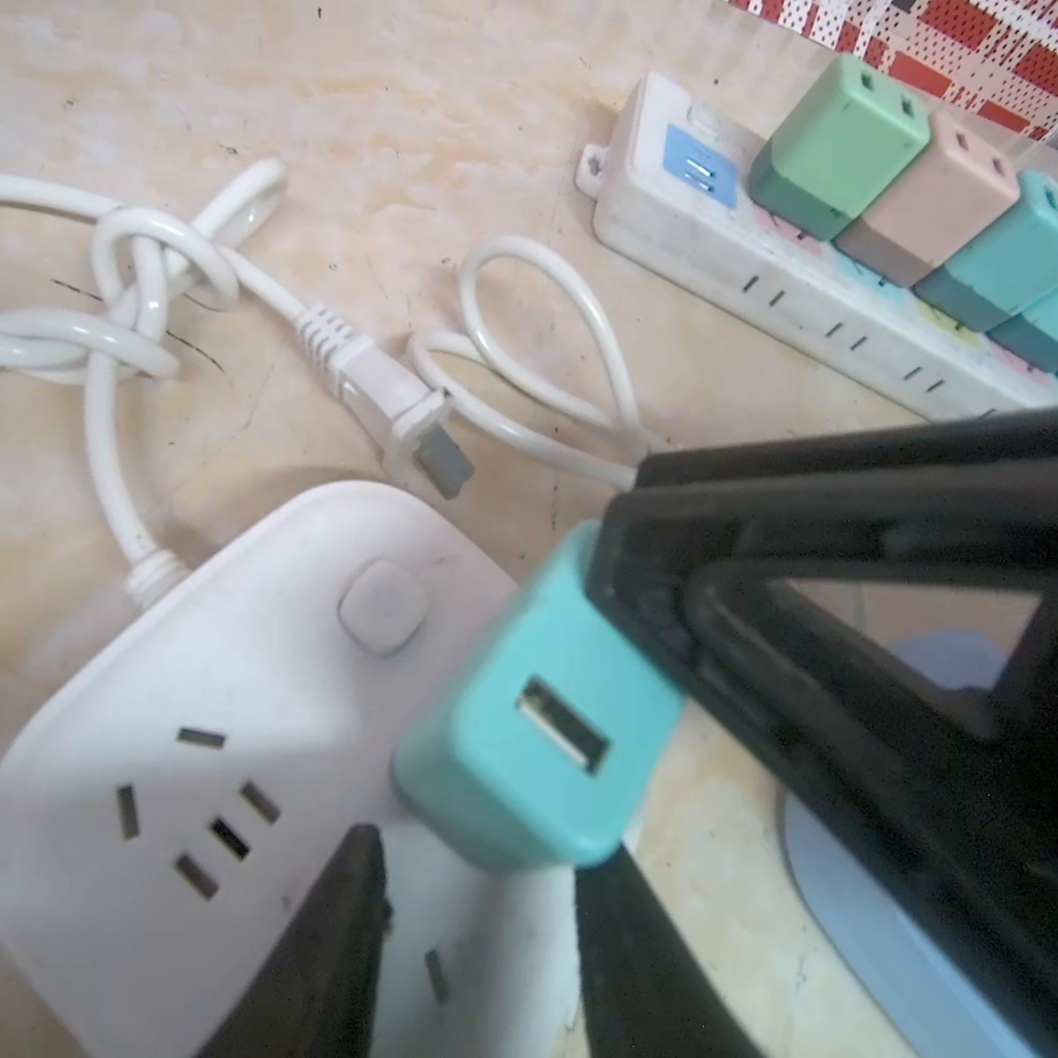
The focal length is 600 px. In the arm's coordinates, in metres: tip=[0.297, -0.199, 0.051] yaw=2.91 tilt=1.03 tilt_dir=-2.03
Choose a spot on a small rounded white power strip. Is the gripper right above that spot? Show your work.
Small rounded white power strip: at (186, 696)
Spot straight below the gripper: (475, 859)
Offset right in the image ~ -0.049 m
Offset up in the image ~ 0.023 m
Image right, in the arm's axes = (cos(yaw), sin(yaw)) = (cos(2.91), sin(2.91)) = (-0.973, 0.230)
Image up, in the arm's axes = (-sin(yaw), cos(yaw)) = (-0.230, -0.973)
Move = offset right * image right + offset up * image up = -0.049 * (-0.973, 0.230) + 0.023 * (-0.230, -0.973) = (0.042, -0.034) m
Target = tip + move = (0.297, -0.199) + (0.042, -0.034) = (0.339, -0.233) m
Distance to move = sqrt(0.042**2 + (-0.034)**2) = 0.054 m
Lined up (within 0.02 m)? 0.054 >= 0.02, so no
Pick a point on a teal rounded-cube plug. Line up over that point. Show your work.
Teal rounded-cube plug: at (535, 733)
Spot straight below the gripper: (475, 859)
Offset right in the image ~ -0.003 m
Offset up in the image ~ 0.012 m
Image right, in the arm's axes = (cos(yaw), sin(yaw)) = (cos(2.91), sin(2.91)) = (-0.973, 0.230)
Image up, in the arm's axes = (-sin(yaw), cos(yaw)) = (-0.230, -0.973)
Move = offset right * image right + offset up * image up = -0.003 * (-0.973, 0.230) + 0.012 * (-0.230, -0.973) = (0.000, -0.012) m
Target = tip + move = (0.297, -0.199) + (0.000, -0.012) = (0.297, -0.211) m
Distance to move = sqrt(0.000**2 + (-0.012)**2) = 0.012 m
Already lined up (within 0.02 m)? 0.012 < 0.02, so yes
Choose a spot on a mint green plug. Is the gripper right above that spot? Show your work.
Mint green plug: at (837, 145)
Spot straight below the gripper: (475, 859)
Offset right in the image ~ 0.129 m
Offset up in the image ~ 0.213 m
Image right, in the arm's axes = (cos(yaw), sin(yaw)) = (cos(2.91), sin(2.91)) = (-0.973, 0.230)
Image up, in the arm's axes = (-sin(yaw), cos(yaw)) = (-0.230, -0.973)
Move = offset right * image right + offset up * image up = 0.129 * (-0.973, 0.230) + 0.213 * (-0.230, -0.973) = (-0.175, -0.178) m
Target = tip + move = (0.297, -0.199) + (-0.175, -0.178) = (0.122, -0.377) m
Distance to move = sqrt((-0.175)**2 + (-0.178)**2) = 0.250 m
Lined up (within 0.02 m)? 0.250 >= 0.02, so no
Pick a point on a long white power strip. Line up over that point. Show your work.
Long white power strip: at (800, 293)
Spot straight below the gripper: (475, 859)
Offset right in the image ~ 0.144 m
Offset up in the image ~ 0.190 m
Image right, in the arm's axes = (cos(yaw), sin(yaw)) = (cos(2.91), sin(2.91)) = (-0.973, 0.230)
Image up, in the arm's axes = (-sin(yaw), cos(yaw)) = (-0.230, -0.973)
Move = offset right * image right + offset up * image up = 0.144 * (-0.973, 0.230) + 0.190 * (-0.230, -0.973) = (-0.184, -0.152) m
Target = tip + move = (0.297, -0.199) + (-0.184, -0.152) = (0.113, -0.351) m
Distance to move = sqrt((-0.184)**2 + (-0.152)**2) = 0.239 m
Already lined up (within 0.02 m)? 0.239 >= 0.02, so no
